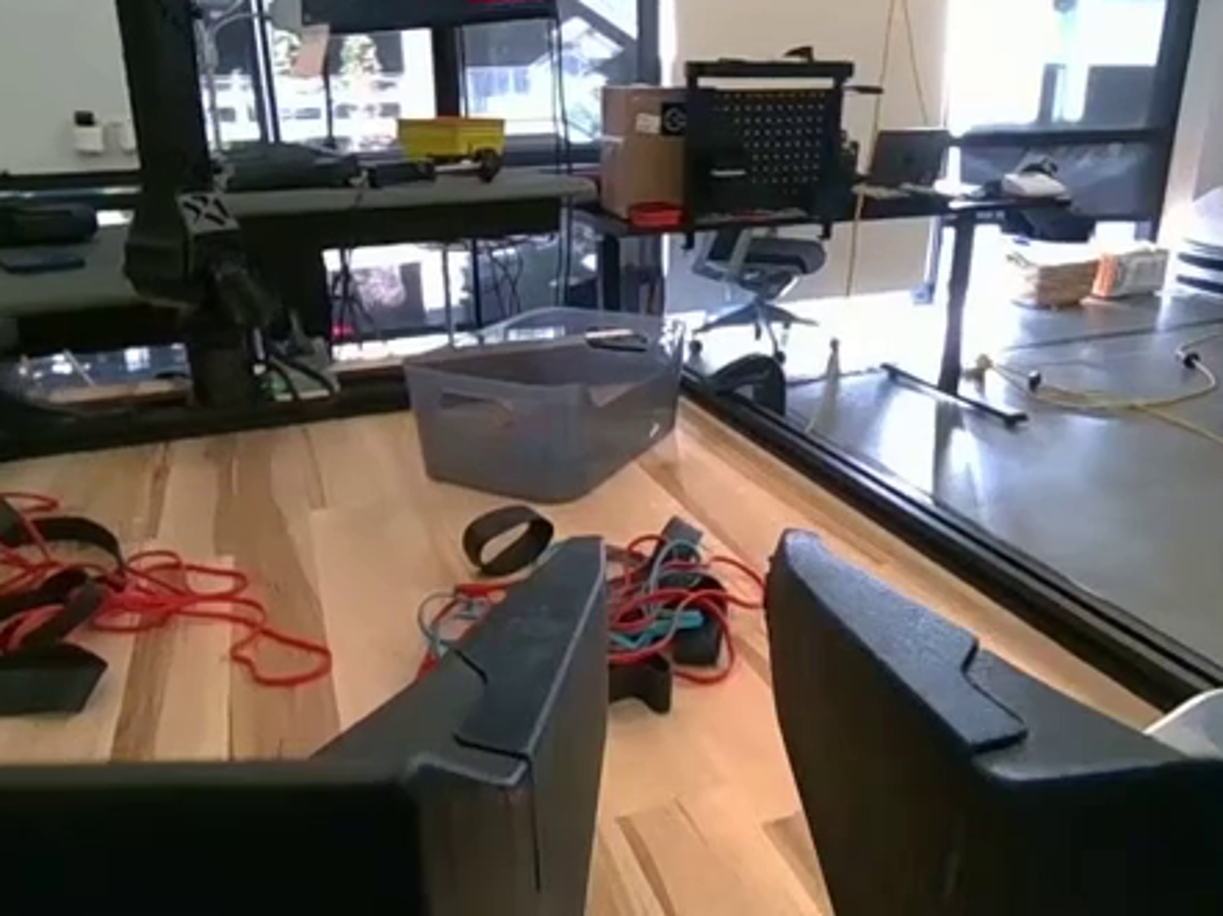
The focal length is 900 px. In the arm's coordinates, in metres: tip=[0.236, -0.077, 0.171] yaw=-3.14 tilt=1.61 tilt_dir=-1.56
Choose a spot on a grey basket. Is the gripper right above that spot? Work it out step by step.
Grey basket: pixel (543, 408)
Spot straight below the gripper: below the picture
Error right in the picture ≈ -0.055 m
Error up in the picture ≈ 0.425 m
Picture right, in the arm's axes = (cos(yaw), sin(yaw)) = (cos(-3.14), sin(-3.14)) = (-1.000, -0.002)
Picture up, in the arm's axes = (-sin(yaw), cos(yaw)) = (0.002, -1.000)
Move = error right × picture right + error up × picture up = -0.055 × (-1.000, -0.002) + 0.425 × (0.002, -1.000) = (0.056, -0.425) m
Target = tip + move = (0.236, -0.077) + (0.056, -0.425) = (0.292, -0.502) m
Length of the move = √(0.056² + (-0.425)²) = 0.429 m
Lined up (within 0.02 m)? 0.429 ≥ 0.02, so no
